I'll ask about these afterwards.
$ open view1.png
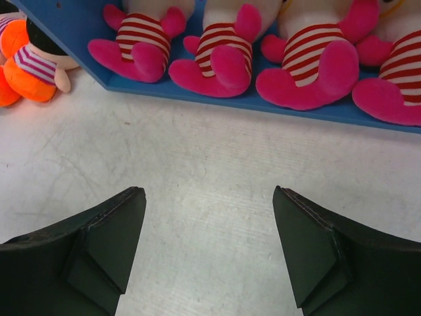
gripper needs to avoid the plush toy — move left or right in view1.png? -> left
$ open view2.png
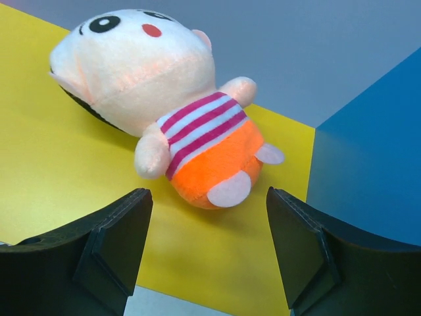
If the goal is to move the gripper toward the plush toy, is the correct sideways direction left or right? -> left
